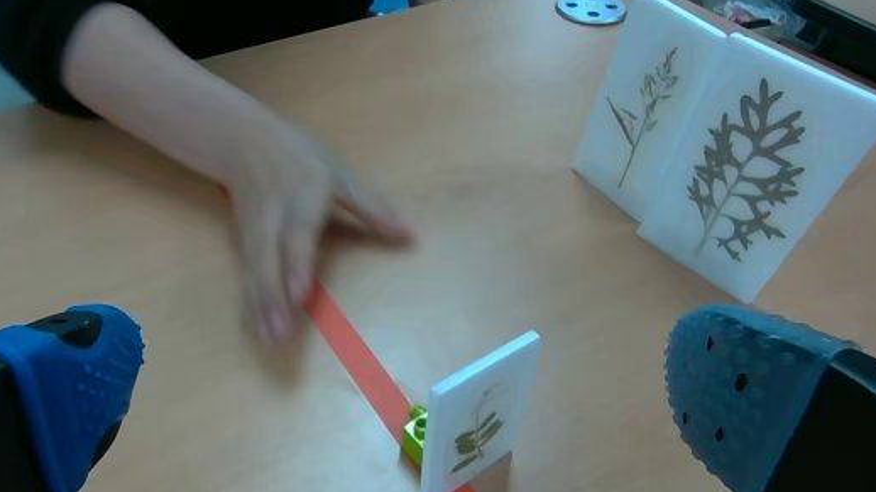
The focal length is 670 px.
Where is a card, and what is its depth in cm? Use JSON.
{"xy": [668, 53], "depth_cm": 41.9}
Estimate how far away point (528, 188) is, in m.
0.512
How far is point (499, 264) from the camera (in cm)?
45.7
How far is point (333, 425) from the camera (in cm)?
37.0
